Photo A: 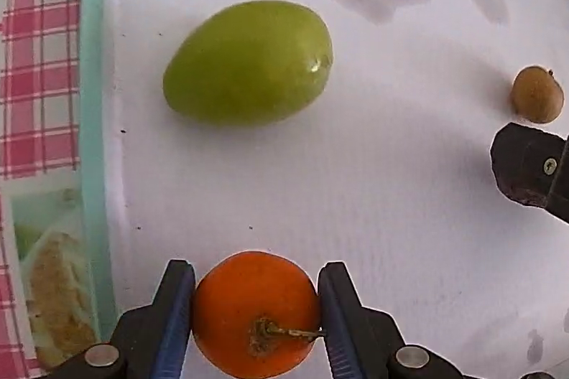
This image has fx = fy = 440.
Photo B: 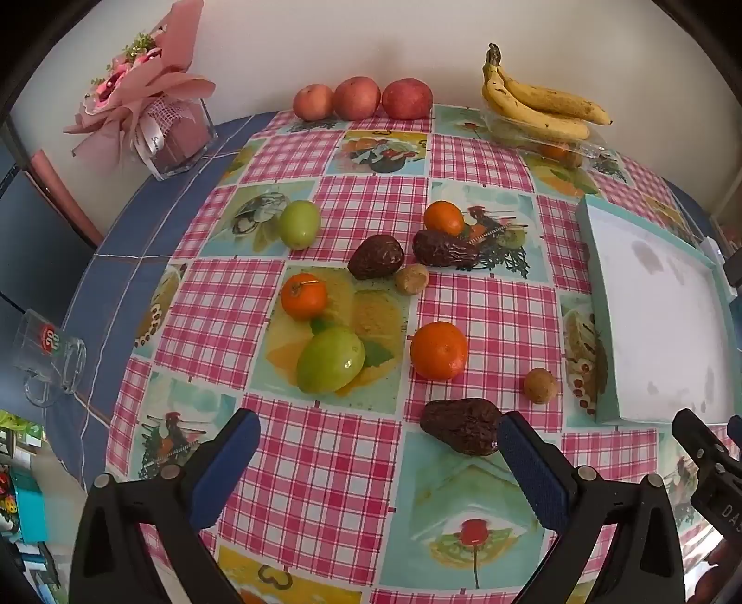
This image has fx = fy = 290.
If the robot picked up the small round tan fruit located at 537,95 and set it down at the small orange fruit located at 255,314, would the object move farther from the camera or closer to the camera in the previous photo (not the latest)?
closer
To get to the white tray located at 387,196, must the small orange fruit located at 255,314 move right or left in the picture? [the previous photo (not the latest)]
right
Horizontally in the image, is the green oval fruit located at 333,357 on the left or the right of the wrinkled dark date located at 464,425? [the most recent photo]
left
